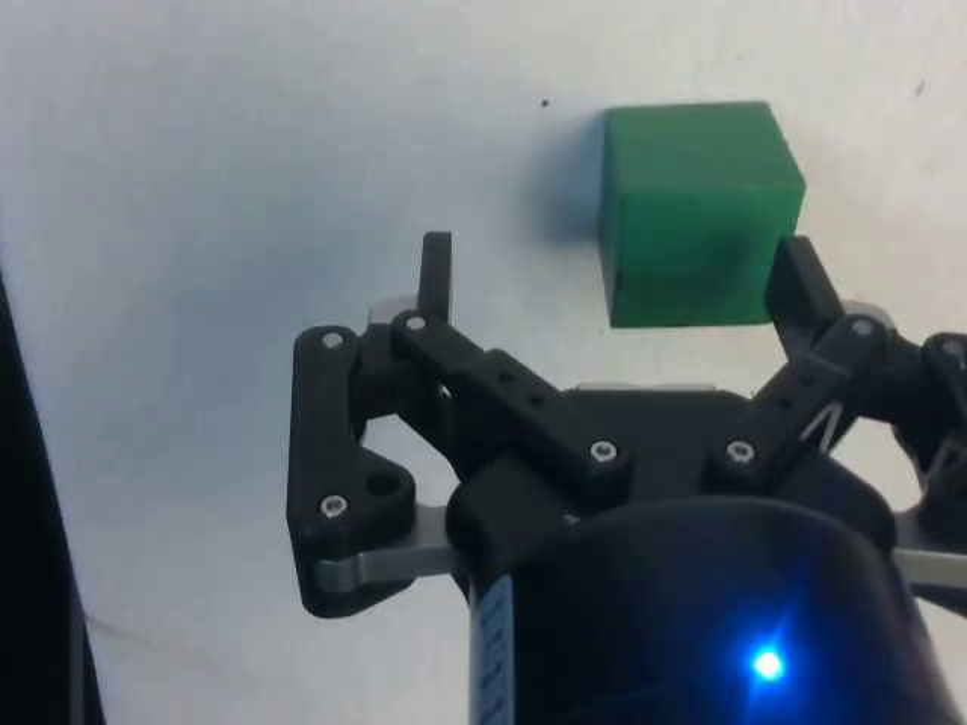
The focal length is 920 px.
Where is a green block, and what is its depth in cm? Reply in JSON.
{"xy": [703, 188], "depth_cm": 24.8}
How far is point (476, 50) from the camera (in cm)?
27.4
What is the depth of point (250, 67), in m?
0.278
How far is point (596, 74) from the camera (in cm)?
27.9
